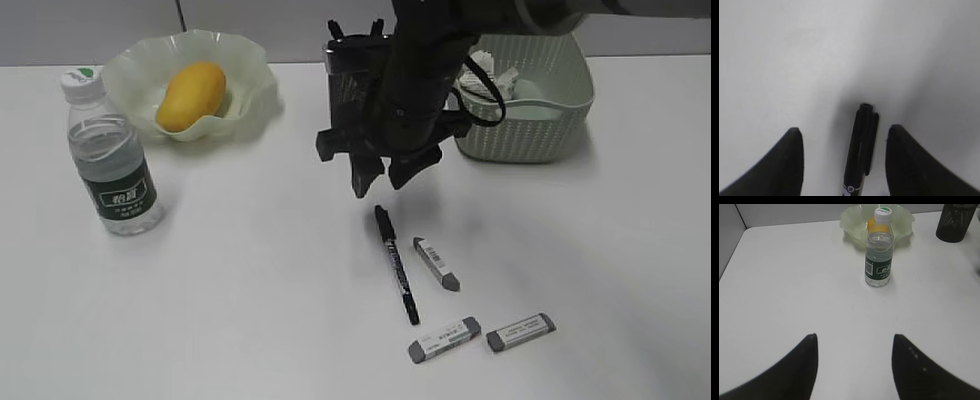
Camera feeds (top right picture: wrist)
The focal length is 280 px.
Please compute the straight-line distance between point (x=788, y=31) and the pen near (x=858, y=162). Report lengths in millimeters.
Approximately 83 millimeters.
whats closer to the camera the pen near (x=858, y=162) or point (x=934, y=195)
That would be point (x=934, y=195).
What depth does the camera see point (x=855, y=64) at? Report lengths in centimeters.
It's about 15.4 centimeters away.
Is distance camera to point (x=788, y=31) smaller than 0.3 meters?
Yep.
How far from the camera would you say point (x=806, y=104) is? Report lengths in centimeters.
The depth is 16.3 centimeters.
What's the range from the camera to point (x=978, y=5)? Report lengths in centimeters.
14.0 centimeters.
